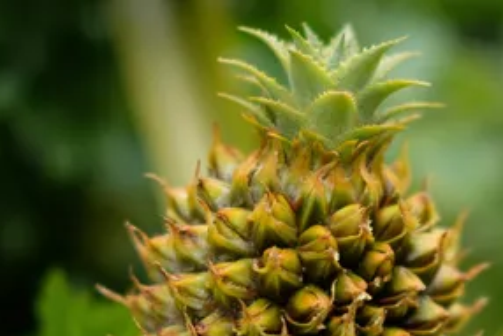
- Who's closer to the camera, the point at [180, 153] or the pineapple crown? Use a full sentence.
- Looking at the point at [180, 153] and the pineapple crown, what sits nearer the lens is the pineapple crown.
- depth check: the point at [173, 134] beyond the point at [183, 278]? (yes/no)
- Yes.
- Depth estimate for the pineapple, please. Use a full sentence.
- From the viewpoint of this photo, the pineapple is 22.0 inches away.
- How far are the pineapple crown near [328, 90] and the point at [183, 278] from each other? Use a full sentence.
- The real-world distance between the pineapple crown near [328, 90] and the point at [183, 278] is approximately 3.2 inches.
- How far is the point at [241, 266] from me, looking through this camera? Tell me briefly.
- The camera depth at the point at [241, 266] is 22.0 inches.
